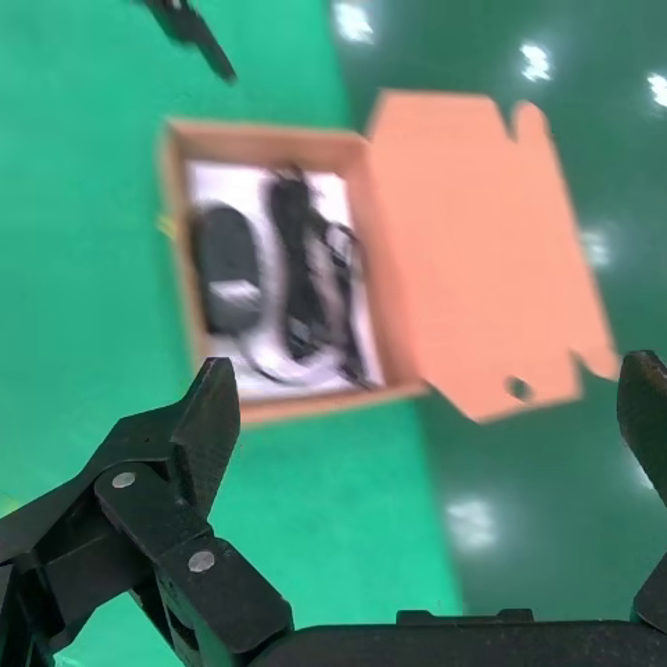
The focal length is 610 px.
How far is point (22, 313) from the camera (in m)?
0.432
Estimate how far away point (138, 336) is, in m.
0.469
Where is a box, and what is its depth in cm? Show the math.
Pixel: (485, 299)
Edges: (369, 125), (406, 396)
Apparent size = √((406 − 369)² + (396 − 125)²) = 274 px
True size ≈ 25.9 cm
Distance = focal length × true size ÷ apparent size = 610 × 25.9 ÷ 274 = 57.7 cm
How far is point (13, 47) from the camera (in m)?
0.485
